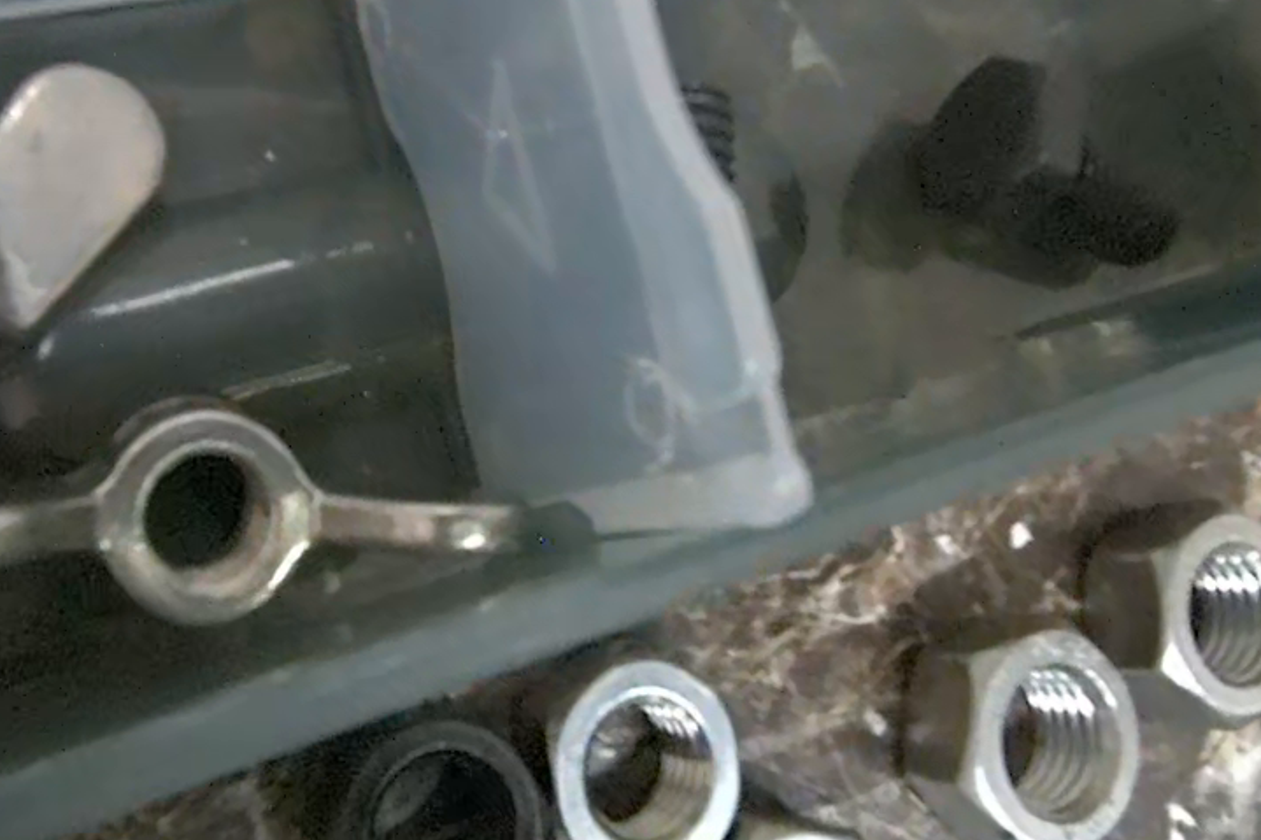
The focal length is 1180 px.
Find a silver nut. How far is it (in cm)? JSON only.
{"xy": [981, 714], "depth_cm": 13.2}
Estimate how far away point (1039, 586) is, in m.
0.15
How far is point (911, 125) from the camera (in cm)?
15.3
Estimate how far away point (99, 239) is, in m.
0.11
